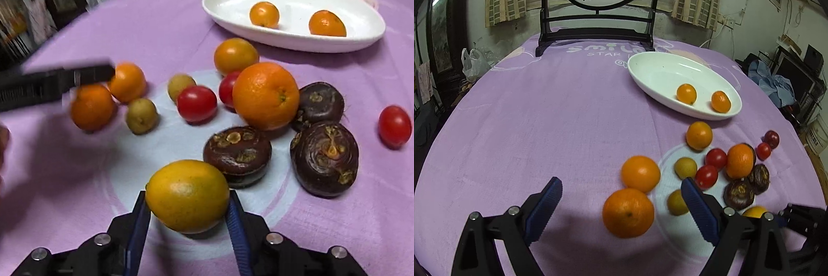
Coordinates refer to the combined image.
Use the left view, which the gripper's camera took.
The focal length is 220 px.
**Question:** Could you work out the distance between the big orange at <266, 96> and the yellow-orange citrus fruit at <188, 196>? Tell me briefly.
**Answer:** Looks like 7.4 centimeters.

**Question:** Judging by the image, how wide do you think the yellow-orange citrus fruit at <188, 196> is? Tell me briefly.
**Answer:** 3.8 centimeters wide.

**Question:** Which is at less depth: the big orange at <266, 96> or the yellow-orange citrus fruit at <188, 196>? Answer in a sentence.
**Answer:** It's the yellow-orange citrus fruit.

